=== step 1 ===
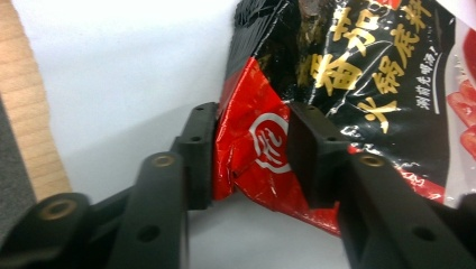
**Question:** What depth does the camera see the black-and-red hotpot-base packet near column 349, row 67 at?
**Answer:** approximately 10.2 cm

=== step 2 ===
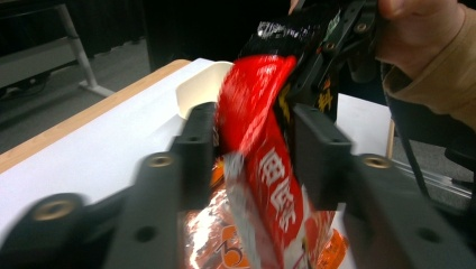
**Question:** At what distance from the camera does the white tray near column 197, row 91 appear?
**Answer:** approximately 44.2 cm

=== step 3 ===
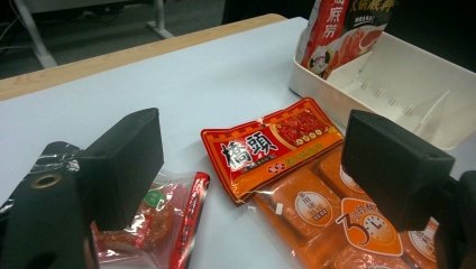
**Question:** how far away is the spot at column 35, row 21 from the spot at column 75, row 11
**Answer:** approximately 25.9 cm

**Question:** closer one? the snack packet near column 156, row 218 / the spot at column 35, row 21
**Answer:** the snack packet near column 156, row 218

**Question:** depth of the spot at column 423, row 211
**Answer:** approximately 7.4 cm

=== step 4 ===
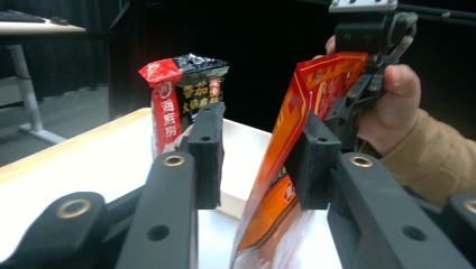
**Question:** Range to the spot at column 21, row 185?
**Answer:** approximately 36.8 cm

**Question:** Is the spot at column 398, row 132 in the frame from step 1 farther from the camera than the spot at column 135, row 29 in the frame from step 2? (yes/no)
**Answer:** no

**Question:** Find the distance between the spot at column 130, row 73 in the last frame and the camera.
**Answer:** approximately 145.4 cm

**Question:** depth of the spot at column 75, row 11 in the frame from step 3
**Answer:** approximately 173.6 cm

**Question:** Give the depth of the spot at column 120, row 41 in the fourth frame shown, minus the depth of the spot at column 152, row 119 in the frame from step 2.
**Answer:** 86.8 cm

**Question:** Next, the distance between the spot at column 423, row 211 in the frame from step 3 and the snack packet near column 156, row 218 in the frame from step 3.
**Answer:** approximately 17.8 cm

